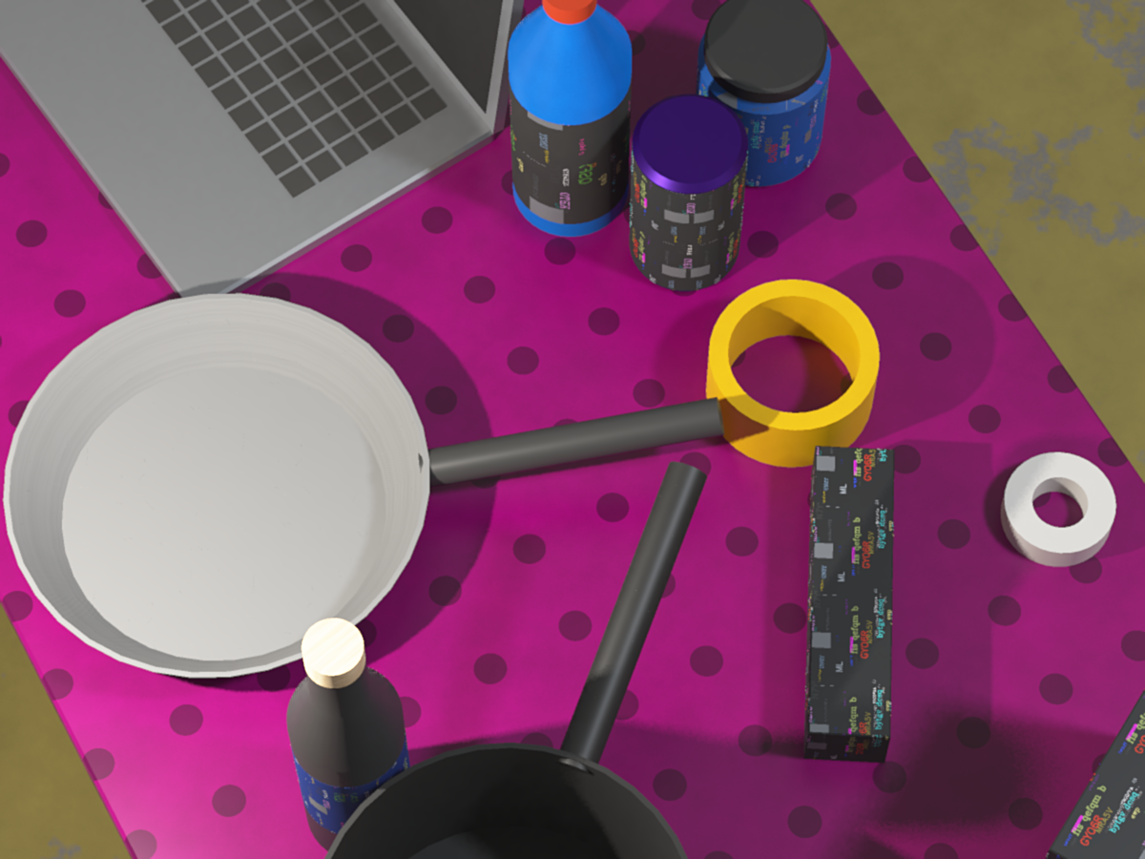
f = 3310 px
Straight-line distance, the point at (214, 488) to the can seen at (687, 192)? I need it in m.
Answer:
0.32 m
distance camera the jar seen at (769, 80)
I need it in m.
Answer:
1.91 m
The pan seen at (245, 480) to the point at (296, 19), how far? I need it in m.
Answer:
0.31 m
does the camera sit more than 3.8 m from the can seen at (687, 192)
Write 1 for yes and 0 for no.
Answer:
0
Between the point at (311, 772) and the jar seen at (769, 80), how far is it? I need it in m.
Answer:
0.50 m
